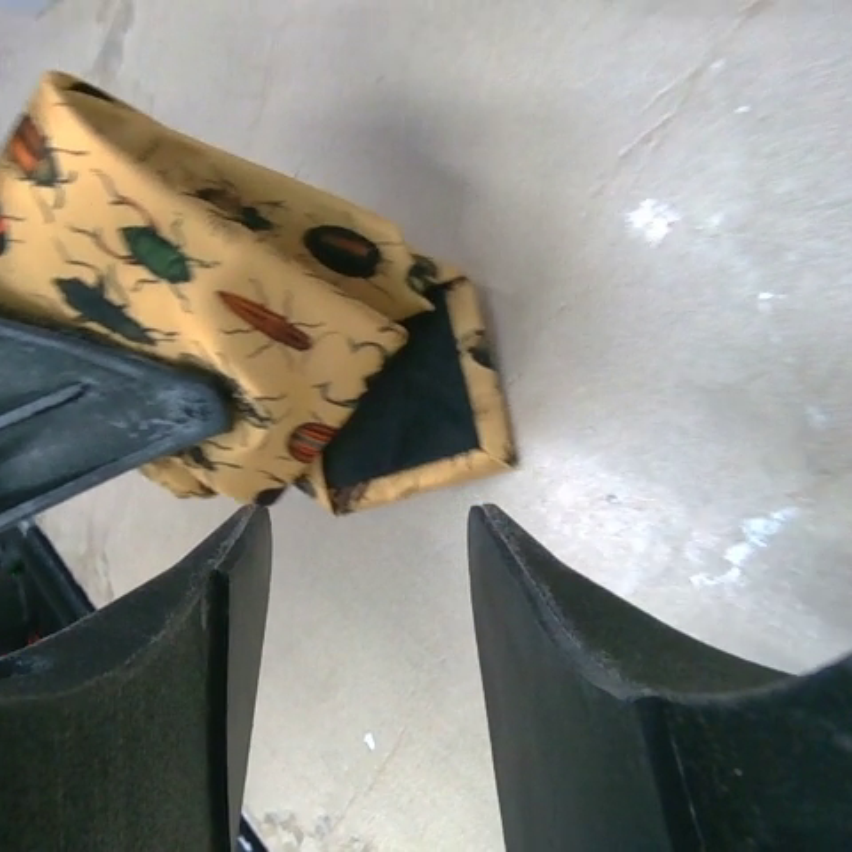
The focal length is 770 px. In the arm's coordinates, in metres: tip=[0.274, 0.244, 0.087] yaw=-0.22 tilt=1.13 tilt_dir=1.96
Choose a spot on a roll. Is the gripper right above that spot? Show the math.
Roll: pixel (213, 320)
Where the gripper would land: (601, 486)
Offset right in the picture ≈ -0.047 m
Offset up in the picture ≈ 0.041 m
Picture right, in the arm's axes = (cos(yaw), sin(yaw)) = (cos(-0.22), sin(-0.22)) = (0.976, -0.218)
Picture up, in the arm's axes = (-sin(yaw), cos(yaw)) = (0.218, 0.976)
Move = offset right × picture right + offset up × picture up = -0.047 × (0.976, -0.218) + 0.041 × (0.218, 0.976) = (-0.037, 0.050) m
Target = tip + move = (0.274, 0.244) + (-0.037, 0.050) = (0.237, 0.294) m
Length of the move = √((-0.037)² + 0.050²) = 0.062 m
Lined up (within 0.02 m)? 0.062 ≥ 0.02, so no
